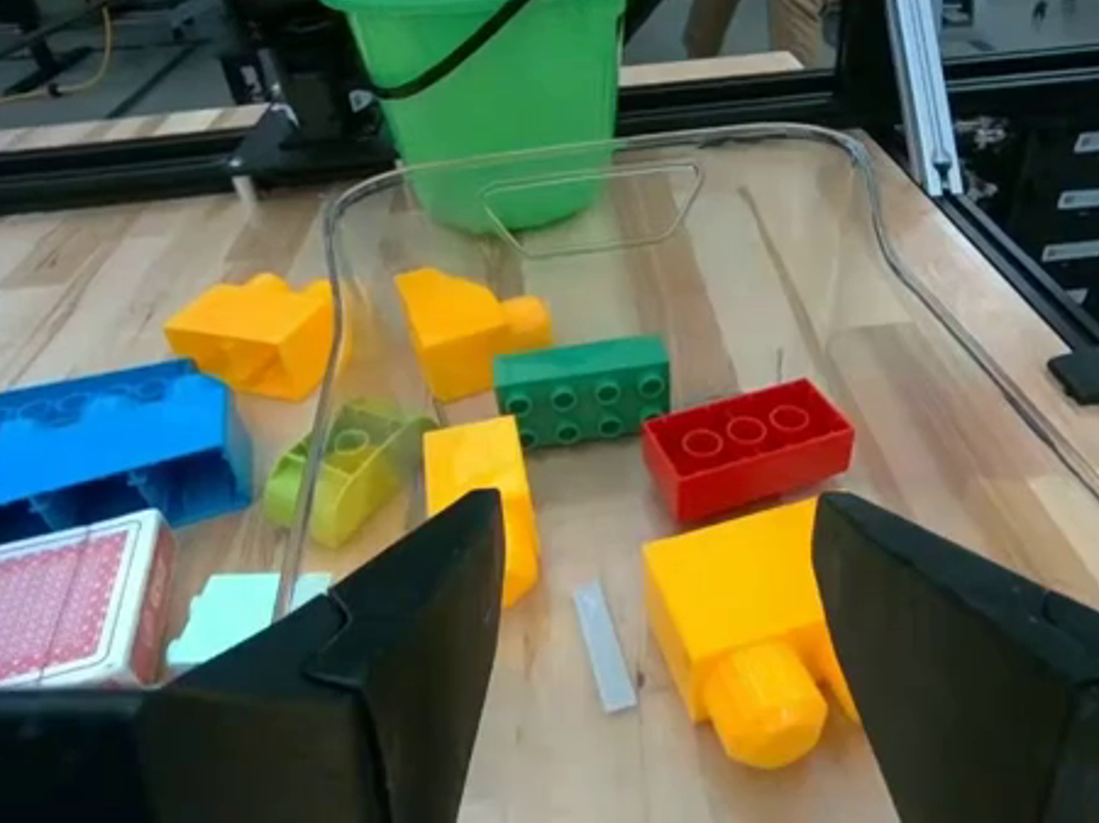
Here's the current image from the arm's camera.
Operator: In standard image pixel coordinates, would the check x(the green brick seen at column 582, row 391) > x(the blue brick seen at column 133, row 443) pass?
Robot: yes
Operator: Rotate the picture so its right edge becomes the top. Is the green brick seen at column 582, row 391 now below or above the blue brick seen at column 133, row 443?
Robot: above
